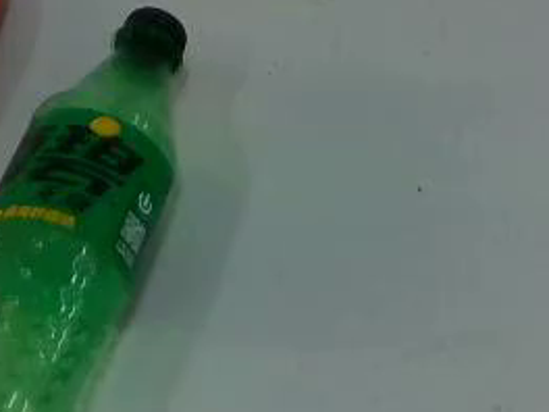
Estimate how far from the lens the spot at x=489, y=273 is. No need to be exact. roughly 498 mm
Which one is deeper in the image, the spot at x=233, y=217 or the spot at x=21, y=373? the spot at x=233, y=217
Does the camera see the spot at x=17, y=188 at a greater distance than the spot at x=119, y=55? Return a boolean. false
Now find how far the spot at x=40, y=365 is from the spot at x=489, y=273. No need to be exact. roughly 182 mm
How far back from the lens is the spot at x=40, y=365? No need to be exact. roughly 421 mm
Camera-to-spot at x=50, y=317 range? No need to be exact. roughly 429 mm
